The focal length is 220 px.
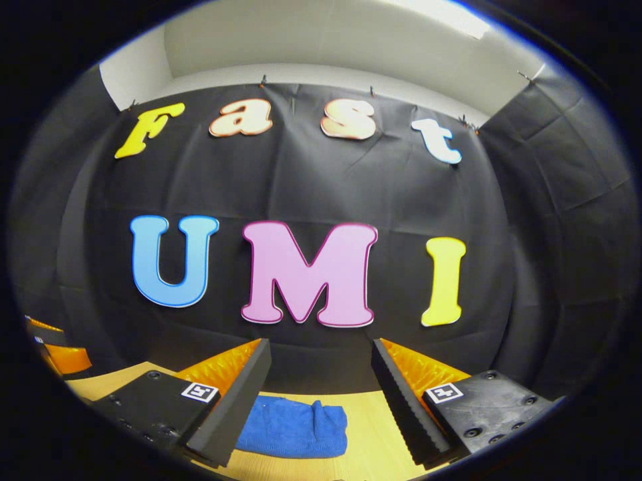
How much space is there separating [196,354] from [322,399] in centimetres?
44.0

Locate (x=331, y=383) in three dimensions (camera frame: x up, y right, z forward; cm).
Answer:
(-50.0, 3.3, 52.1)

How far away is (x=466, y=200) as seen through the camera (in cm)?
65.3

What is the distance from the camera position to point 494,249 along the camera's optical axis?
0.61 m

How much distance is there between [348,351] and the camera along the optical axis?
53.6 cm

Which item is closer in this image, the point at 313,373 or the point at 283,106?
the point at 313,373

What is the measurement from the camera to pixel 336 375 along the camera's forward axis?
0.53 meters

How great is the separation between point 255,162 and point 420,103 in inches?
38.17

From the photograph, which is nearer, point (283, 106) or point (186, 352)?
point (186, 352)

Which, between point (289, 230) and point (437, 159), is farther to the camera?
point (437, 159)

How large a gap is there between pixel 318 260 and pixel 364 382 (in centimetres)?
47.4

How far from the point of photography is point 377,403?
467 millimetres

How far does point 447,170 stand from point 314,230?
587 millimetres

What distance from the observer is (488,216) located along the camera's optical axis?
648mm

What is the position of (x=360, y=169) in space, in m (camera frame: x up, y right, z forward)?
(0.255, 0.123, 0.631)

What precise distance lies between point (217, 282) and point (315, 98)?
854 mm

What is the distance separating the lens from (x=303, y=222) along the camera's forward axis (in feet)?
1.90

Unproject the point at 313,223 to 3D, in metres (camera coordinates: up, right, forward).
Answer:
(0.053, -0.019, 0.578)

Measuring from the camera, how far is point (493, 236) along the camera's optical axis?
2.058 ft

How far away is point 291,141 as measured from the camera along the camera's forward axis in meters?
0.62

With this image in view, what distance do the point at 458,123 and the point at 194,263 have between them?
1.35m
